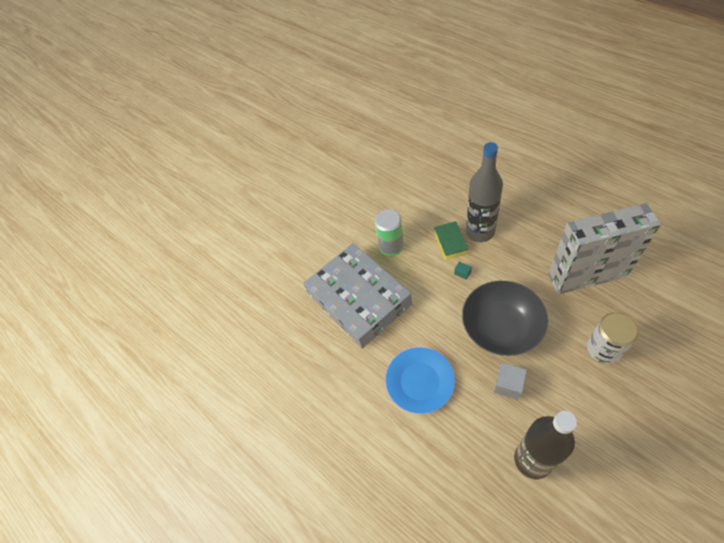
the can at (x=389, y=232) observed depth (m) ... 1.20
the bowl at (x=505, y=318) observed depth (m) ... 1.17
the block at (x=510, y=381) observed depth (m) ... 1.04
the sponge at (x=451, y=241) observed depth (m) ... 1.27
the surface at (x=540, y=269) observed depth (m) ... 1.23
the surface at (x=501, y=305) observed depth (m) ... 1.18
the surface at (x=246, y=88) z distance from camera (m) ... 1.74
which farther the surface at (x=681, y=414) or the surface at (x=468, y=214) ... surface at (x=468, y=214)
